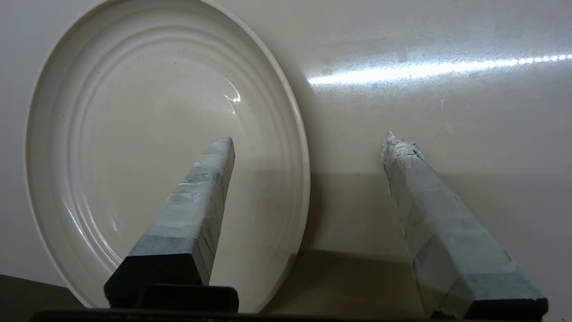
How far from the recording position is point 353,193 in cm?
15.4

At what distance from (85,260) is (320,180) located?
183 millimetres

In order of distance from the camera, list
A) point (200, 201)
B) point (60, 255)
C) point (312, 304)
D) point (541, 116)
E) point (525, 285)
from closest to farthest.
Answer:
point (525, 285) < point (200, 201) < point (541, 116) < point (312, 304) < point (60, 255)

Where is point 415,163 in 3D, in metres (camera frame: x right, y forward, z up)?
(0.047, 0.105, 0.000)

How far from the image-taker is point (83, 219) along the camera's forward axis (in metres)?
0.211

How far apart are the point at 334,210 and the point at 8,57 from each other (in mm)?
297

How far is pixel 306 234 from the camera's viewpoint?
165 mm

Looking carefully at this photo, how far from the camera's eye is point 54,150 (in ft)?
0.674

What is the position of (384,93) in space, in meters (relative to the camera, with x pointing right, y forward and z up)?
(0.049, 0.146, 0.035)

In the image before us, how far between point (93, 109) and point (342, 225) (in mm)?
192

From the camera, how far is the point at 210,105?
177mm

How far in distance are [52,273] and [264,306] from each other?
0.675ft

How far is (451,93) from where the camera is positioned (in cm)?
13.6

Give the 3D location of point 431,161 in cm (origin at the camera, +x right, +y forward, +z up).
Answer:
(7.1, 14.1, 0.0)

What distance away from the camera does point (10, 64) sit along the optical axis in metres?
0.238

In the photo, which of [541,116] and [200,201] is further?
[541,116]

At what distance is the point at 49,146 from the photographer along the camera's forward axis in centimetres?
20.4

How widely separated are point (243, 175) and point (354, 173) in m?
0.066

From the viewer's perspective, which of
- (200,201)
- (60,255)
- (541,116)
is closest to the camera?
(200,201)

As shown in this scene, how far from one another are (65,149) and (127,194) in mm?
58

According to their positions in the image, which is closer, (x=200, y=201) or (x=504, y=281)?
(x=504, y=281)

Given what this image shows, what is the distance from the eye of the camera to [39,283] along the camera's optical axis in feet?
0.803

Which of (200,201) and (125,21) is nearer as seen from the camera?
(200,201)
